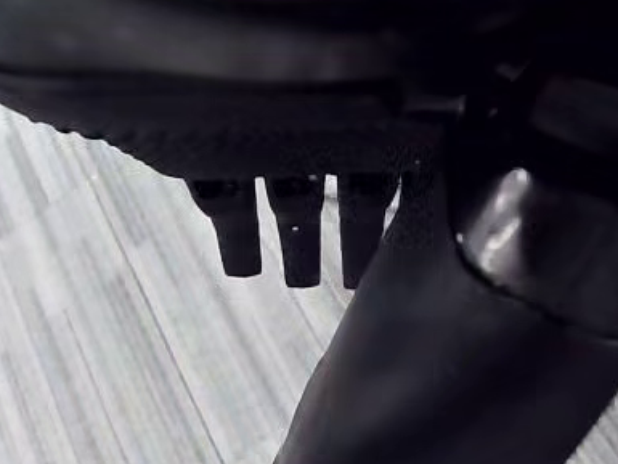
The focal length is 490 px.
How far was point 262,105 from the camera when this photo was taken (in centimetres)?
5.7

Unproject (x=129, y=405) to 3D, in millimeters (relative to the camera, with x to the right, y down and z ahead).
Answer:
(-252, 246, 686)

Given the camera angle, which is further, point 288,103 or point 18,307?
point 18,307

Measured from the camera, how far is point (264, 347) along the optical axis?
0.658m

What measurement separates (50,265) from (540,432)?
33.28 inches

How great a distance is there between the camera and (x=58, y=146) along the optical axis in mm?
854

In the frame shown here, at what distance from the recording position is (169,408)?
0.668 meters

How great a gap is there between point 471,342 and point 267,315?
0.622 meters

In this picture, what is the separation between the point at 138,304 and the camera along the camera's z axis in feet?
2.395

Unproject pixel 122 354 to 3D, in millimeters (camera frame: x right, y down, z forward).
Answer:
(-267, 178, 713)

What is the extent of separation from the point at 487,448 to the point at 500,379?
1.4 centimetres

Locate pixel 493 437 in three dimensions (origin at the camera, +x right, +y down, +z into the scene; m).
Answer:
(0.028, 0.031, 0.068)

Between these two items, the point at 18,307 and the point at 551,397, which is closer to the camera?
the point at 551,397

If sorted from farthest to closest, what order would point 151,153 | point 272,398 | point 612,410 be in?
point 272,398, point 612,410, point 151,153

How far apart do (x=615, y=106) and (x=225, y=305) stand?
66.8 cm

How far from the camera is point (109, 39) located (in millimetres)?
52

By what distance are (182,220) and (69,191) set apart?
206mm

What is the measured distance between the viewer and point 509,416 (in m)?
0.065

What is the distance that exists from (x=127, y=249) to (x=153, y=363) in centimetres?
18.0

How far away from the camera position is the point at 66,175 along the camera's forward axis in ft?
2.734

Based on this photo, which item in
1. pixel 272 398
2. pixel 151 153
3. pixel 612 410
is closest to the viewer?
pixel 151 153

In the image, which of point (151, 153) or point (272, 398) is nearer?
point (151, 153)

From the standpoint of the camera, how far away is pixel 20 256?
0.814 meters
